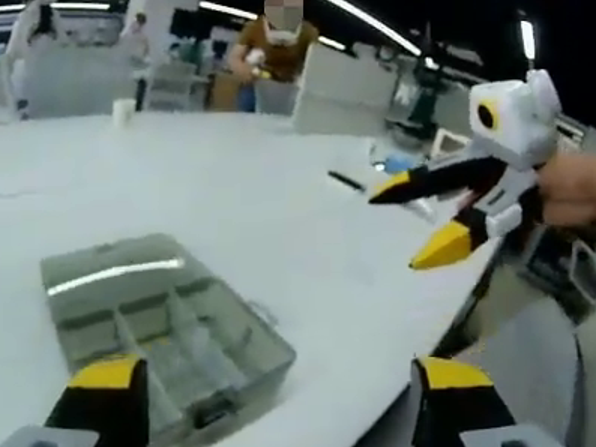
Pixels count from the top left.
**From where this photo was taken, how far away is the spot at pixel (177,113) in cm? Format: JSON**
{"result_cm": 113.4}

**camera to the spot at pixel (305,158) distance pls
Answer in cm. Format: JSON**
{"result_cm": 91.9}

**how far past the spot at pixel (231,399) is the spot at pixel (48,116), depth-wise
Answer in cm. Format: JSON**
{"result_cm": 67.3}

